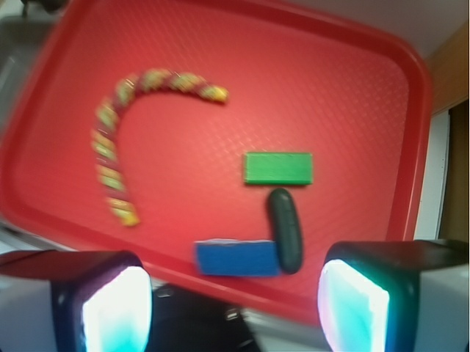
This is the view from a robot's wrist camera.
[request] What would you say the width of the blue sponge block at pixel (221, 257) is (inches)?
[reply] roughly 1.1 in
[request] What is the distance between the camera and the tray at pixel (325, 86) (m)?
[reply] About 0.244 m from the camera.
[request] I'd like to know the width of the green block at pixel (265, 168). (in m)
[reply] About 0.029 m across.
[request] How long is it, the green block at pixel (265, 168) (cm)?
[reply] Roughly 6.2 cm at its longest.
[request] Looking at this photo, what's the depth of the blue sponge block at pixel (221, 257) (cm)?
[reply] It's roughly 20.0 cm from the lens.
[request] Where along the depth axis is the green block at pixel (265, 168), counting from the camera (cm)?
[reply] 22.0 cm.
